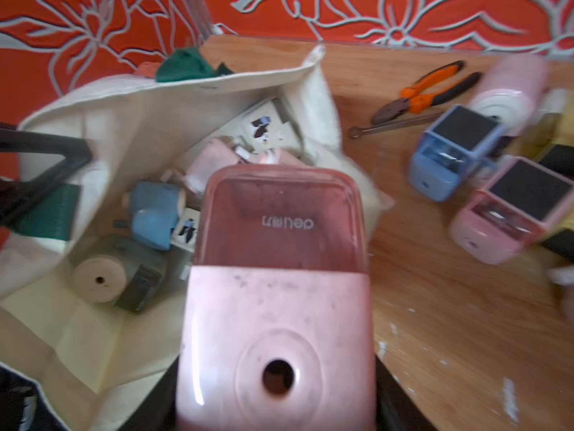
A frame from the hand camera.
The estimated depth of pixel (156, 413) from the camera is 60 millimetres.
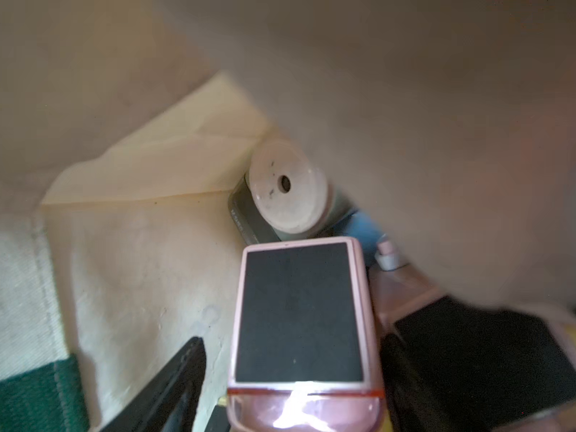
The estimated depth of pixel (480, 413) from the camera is 65 millimetres.
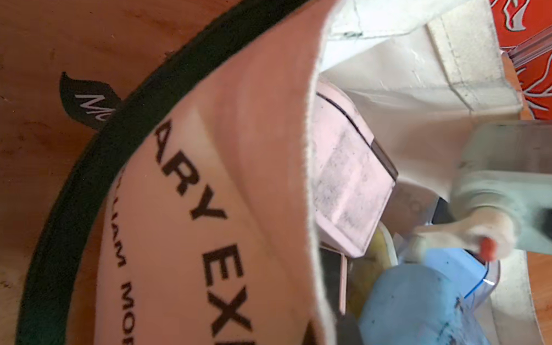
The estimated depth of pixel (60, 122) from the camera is 273 millimetres.
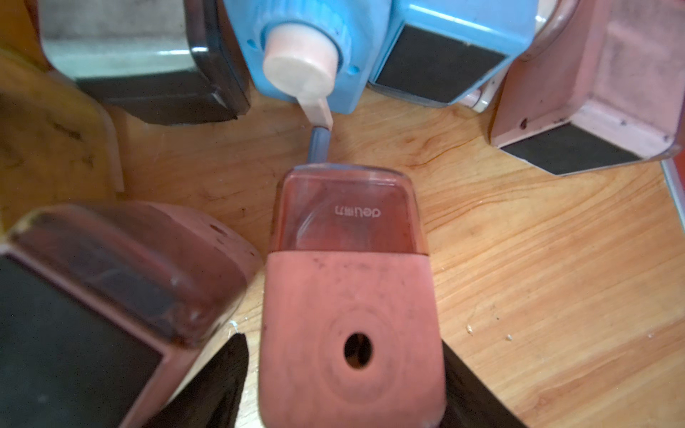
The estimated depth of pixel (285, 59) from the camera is 77 millimetres.
